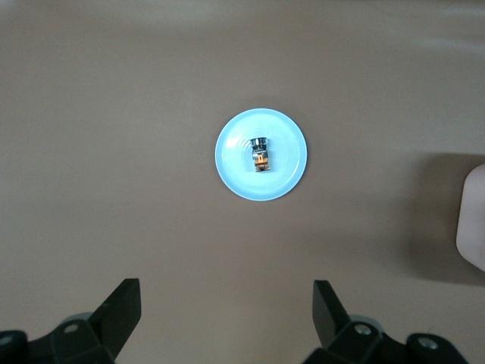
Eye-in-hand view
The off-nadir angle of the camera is 8 deg.
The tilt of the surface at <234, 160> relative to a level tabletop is 4 deg.
